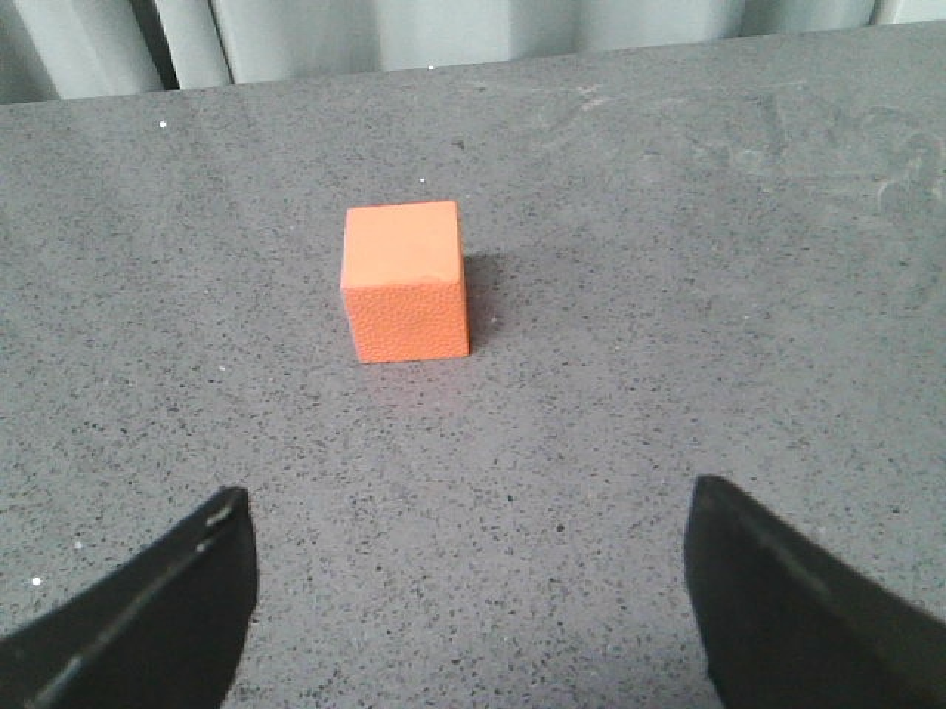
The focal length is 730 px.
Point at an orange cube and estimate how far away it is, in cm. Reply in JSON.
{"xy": [402, 269], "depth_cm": 35.9}
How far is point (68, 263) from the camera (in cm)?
47.0
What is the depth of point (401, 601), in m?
0.312
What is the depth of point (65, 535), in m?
0.343
